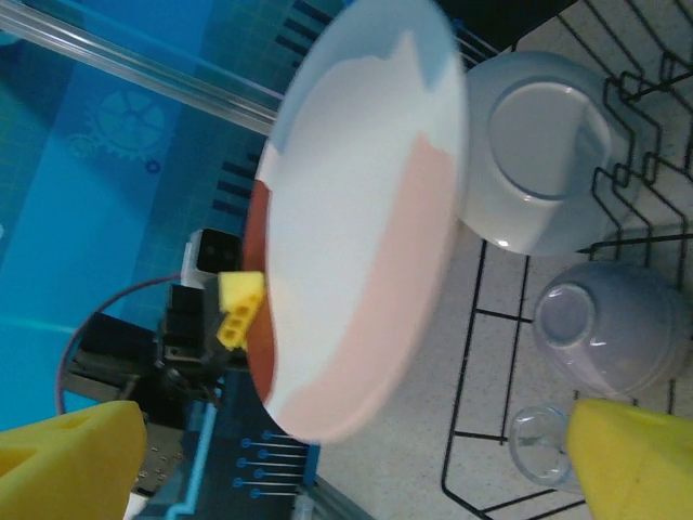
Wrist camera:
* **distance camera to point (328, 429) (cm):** 19
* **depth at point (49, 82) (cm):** 76
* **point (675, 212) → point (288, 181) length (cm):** 33
